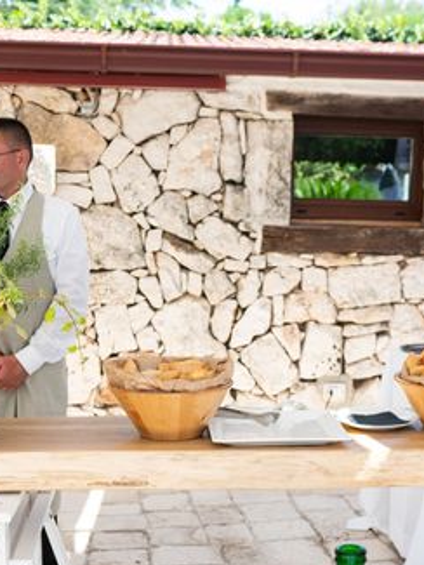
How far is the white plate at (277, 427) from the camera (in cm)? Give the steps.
Edge pixels: (207, 427), (343, 428)
True span ≈ 33.8 cm
Span in the image = √((343 - 207)² + (428 - 427)²) = 136 px
Focal length ≈ 990 px
Depth = focal length · true span / span in the image = 990 · 33.8 / 136 = 246.0 cm
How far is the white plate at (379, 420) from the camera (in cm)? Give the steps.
Edge pixels: (341, 423), (412, 421)
True span ≈ 18.6 cm
Span in the image = √((412 - 341)² + (423 - 421)²) = 71 px
Depth = focal length · true span / span in the image = 990 · 18.6 / 71 = 259.4 cm
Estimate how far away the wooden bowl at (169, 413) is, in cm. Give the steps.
Edge pixels: (113, 395), (226, 393)
True span ≈ 27.5 cm
Span in the image = √((226 - 113)² + (395 - 393)²) = 113 px
Depth = focal length · true span / span in the image = 990 · 27.5 / 113 = 240.9 cm
